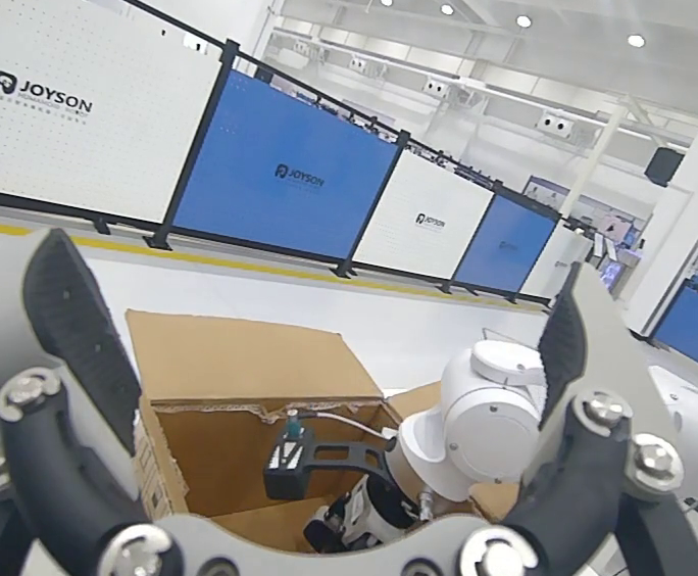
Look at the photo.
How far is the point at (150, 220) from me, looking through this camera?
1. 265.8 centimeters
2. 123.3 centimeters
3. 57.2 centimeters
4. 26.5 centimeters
1
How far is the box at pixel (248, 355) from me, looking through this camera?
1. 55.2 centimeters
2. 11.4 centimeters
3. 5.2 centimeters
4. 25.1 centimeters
1
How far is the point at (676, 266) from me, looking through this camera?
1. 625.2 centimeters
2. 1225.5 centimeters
1
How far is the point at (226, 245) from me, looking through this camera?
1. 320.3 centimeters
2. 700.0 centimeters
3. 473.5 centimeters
1
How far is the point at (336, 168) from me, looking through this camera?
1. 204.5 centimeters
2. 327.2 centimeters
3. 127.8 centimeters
2
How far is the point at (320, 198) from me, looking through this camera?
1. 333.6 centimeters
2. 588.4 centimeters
1
